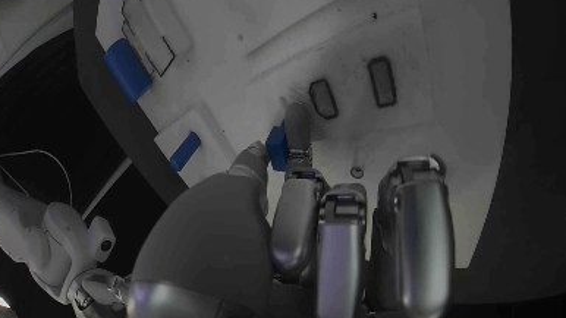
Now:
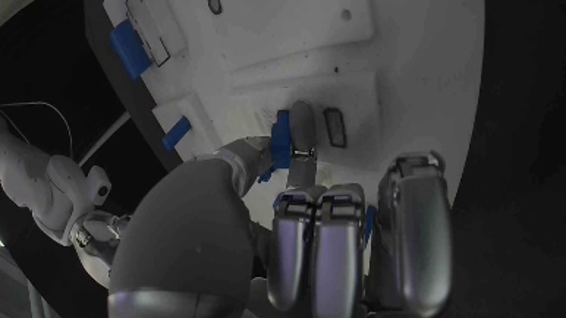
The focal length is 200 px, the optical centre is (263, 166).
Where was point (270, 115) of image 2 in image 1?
[299, 92]
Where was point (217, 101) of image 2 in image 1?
[230, 103]
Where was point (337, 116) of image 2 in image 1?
[385, 66]
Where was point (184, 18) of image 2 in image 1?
[188, 12]
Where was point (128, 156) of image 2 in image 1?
[131, 204]
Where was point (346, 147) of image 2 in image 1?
[397, 103]
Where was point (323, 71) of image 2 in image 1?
[359, 21]
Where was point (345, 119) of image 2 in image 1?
[393, 67]
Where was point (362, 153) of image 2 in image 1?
[414, 105]
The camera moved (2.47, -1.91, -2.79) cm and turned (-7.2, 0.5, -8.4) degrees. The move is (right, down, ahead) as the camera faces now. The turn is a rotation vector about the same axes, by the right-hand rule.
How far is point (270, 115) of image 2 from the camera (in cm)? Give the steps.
In image 1: (299, 92)
Lens distortion: too large to triangulate
Estimated depth ≈ 14.9 cm
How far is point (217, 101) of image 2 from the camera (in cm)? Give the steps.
In image 1: (230, 103)
Lens distortion: too large to triangulate
Estimated depth ≈ 20.0 cm
